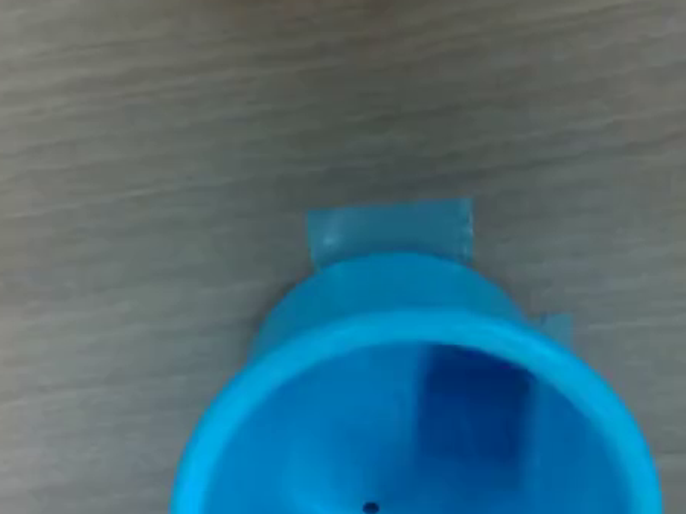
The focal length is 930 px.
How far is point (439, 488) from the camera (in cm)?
26.2
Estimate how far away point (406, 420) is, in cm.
25.8
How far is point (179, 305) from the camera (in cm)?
25.8
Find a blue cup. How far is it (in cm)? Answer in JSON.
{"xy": [400, 412], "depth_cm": 25.8}
